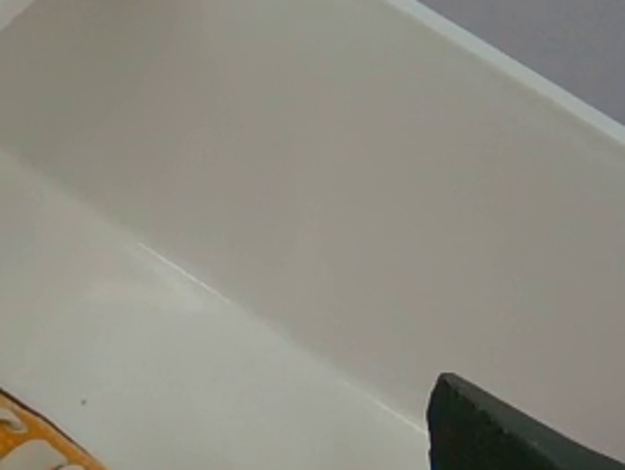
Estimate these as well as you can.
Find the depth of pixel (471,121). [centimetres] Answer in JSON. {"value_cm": 30}
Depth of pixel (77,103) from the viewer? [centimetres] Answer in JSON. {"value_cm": 36}
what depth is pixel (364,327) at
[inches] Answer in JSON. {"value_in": 15}
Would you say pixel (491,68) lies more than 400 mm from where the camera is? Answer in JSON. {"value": false}
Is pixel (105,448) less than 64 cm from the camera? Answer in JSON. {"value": true}
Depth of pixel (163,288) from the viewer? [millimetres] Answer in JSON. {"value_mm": 394}
